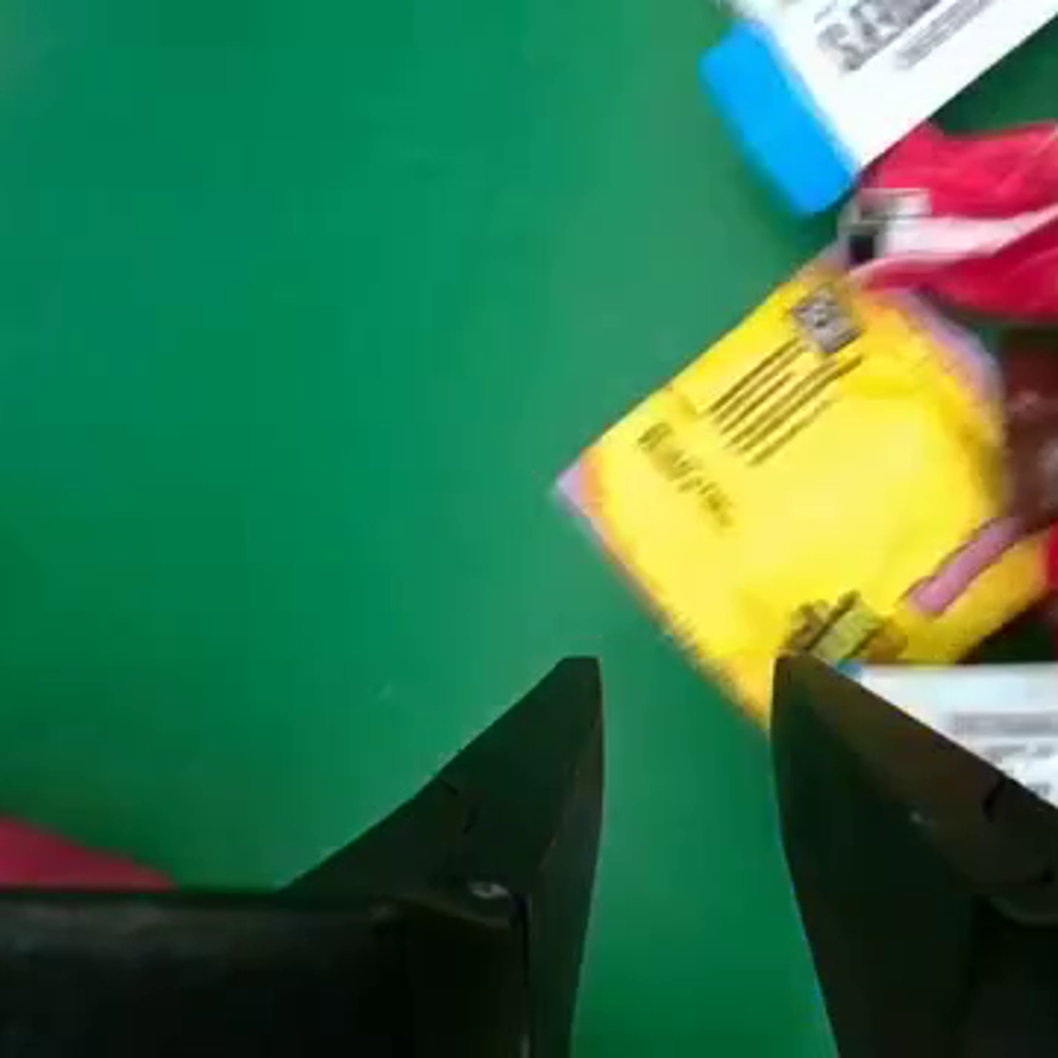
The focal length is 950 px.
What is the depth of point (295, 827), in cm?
21.7
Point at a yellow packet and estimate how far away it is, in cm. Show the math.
Pixel: (786, 495)
Edge pixels: (674, 630), (995, 373)
Apparent size = √((995 − 674)² + (630 − 373)²) = 411 px
Actual size ≈ 7.6 cm
Distance = focal length × actual size / apparent size = 950 × 7.6 / 411 = 17.6 cm
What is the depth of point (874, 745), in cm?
8.0
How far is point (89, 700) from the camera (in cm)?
23.3
